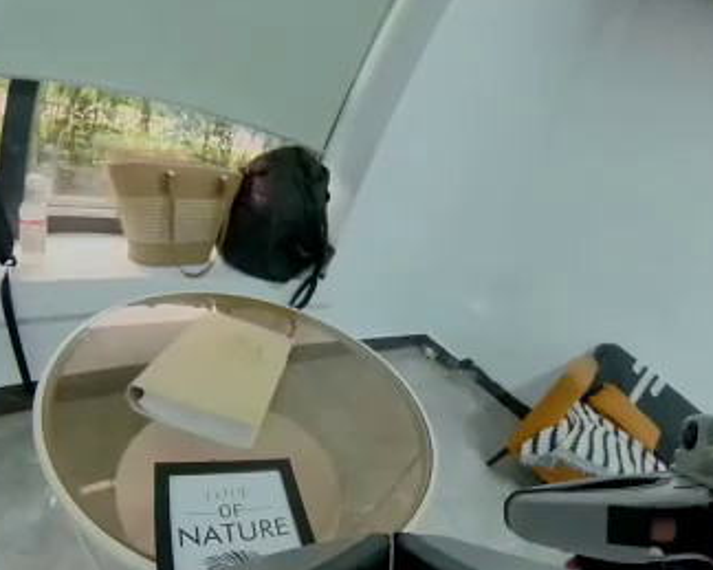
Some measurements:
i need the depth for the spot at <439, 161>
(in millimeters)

Approximately 1317 mm.

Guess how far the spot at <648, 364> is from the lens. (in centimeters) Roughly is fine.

Approximately 127 cm.

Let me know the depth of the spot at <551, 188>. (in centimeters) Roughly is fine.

Approximately 168 cm.

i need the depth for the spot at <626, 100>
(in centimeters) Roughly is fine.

Approximately 143 cm.

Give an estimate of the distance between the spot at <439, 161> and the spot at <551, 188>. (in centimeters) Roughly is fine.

Approximately 81 cm.

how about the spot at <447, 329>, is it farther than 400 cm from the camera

Nope.

